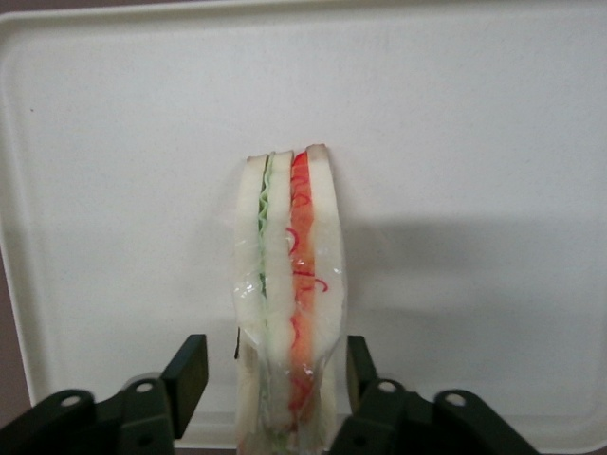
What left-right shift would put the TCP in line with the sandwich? Right: 0.5 cm.
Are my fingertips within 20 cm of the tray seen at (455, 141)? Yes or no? Yes.
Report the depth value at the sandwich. ~15.2 cm.
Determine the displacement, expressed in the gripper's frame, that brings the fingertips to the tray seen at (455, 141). Right: 9.5 cm; up: 9.5 cm; forward: 5.4 cm.
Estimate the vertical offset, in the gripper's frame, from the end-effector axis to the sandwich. Up: 3.2 cm.
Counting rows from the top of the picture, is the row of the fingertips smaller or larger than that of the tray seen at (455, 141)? Larger.
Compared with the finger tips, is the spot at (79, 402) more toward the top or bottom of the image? Bottom.
